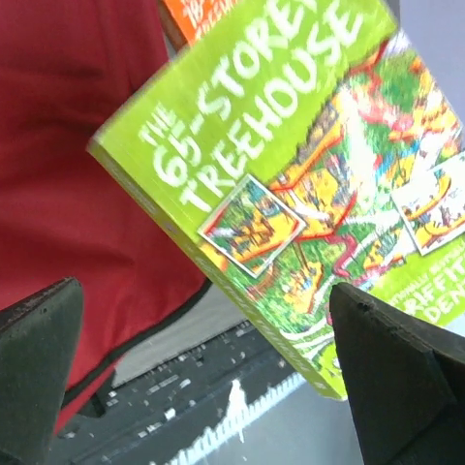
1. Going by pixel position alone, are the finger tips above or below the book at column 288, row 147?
Below.
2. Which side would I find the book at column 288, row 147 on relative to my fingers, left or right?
Right.
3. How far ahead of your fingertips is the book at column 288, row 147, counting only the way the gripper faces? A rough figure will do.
Approx. 7cm.
